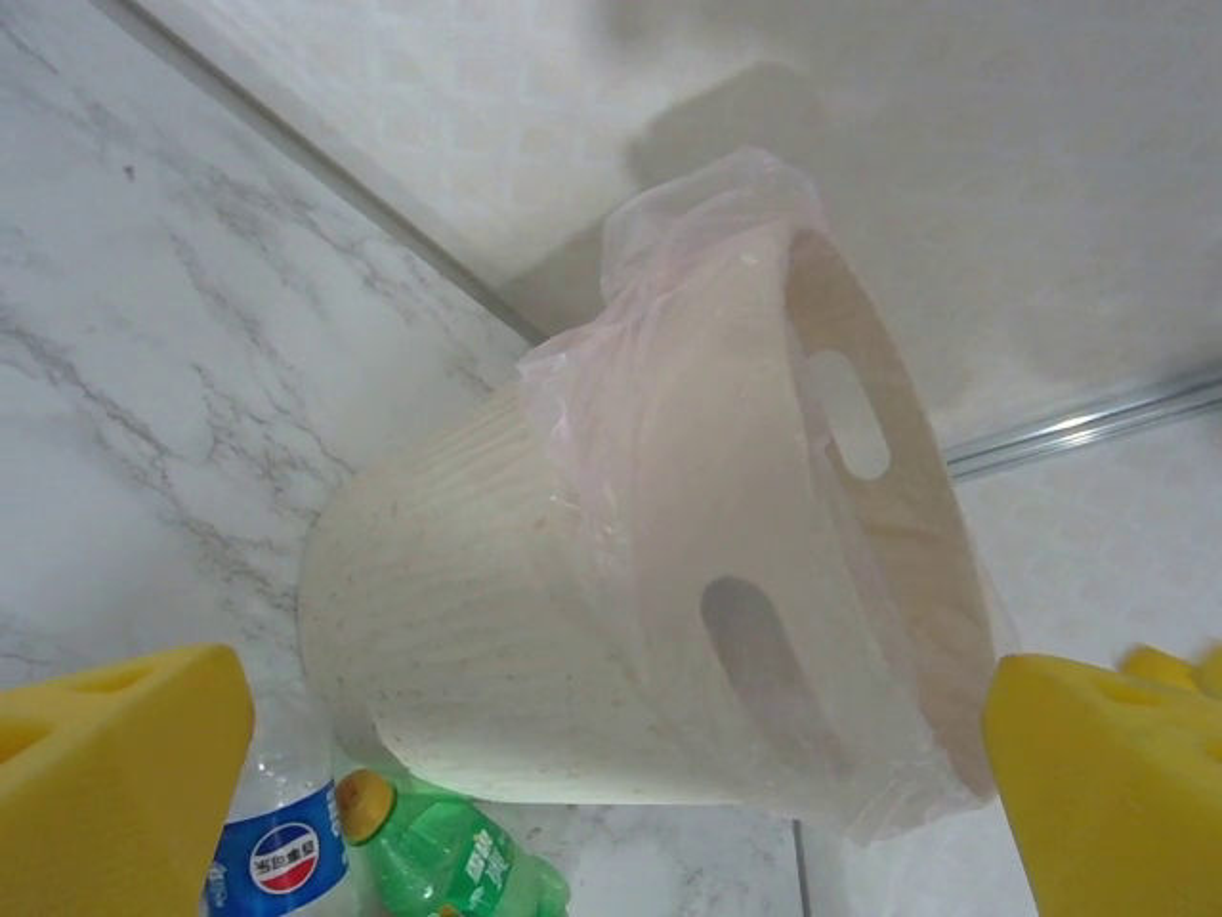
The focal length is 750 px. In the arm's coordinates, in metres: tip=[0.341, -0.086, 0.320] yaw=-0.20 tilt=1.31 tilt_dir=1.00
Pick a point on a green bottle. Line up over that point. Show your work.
Green bottle: pixel (449, 860)
Going straight down, the gripper lands: left of the image
Gap right in the image: about 0.215 m
Gap up in the image: about 0.013 m
Image right, in the arm's axes = (cos(yaw), sin(yaw)) = (cos(-0.20), sin(-0.20)) = (0.980, -0.199)
Image up, in the arm's axes = (-sin(yaw), cos(yaw)) = (0.199, 0.980)
Move = gap right * image right + gap up * image up = 0.215 * (0.980, -0.199) + 0.013 * (0.199, 0.980) = (0.213, -0.030) m
New position = tip + move = (0.341, -0.086) + (0.213, -0.030) = (0.554, -0.116) m
Length of the move = sqrt(0.213^2 + (-0.030)^2) = 0.215 m
Lined up before moving (within 0.02 m)? 0.215 >= 0.02, so no
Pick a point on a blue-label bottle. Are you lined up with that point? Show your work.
Blue-label bottle: pixel (283, 864)
Going straight down, the gripper lands: left of the image
Gap right in the image: about 0.122 m
Gap up in the image: about 0.002 m
Image right, in the arm's axes = (cos(yaw), sin(yaw)) = (cos(-0.20), sin(-0.20)) = (0.980, -0.199)
Image up, in the arm's axes = (-sin(yaw), cos(yaw)) = (0.199, 0.980)
Move = gap right * image right + gap up * image up = 0.122 * (0.980, -0.199) + 0.002 * (0.199, 0.980) = (0.120, -0.022) m
New position = tip + move = (0.341, -0.086) + (0.120, -0.022) = (0.461, -0.108) m
Length of the move = sqrt(0.120^2 + (-0.022)^2) = 0.122 m
Lined up (within 0.02 m)? 0.122 >= 0.02, so no
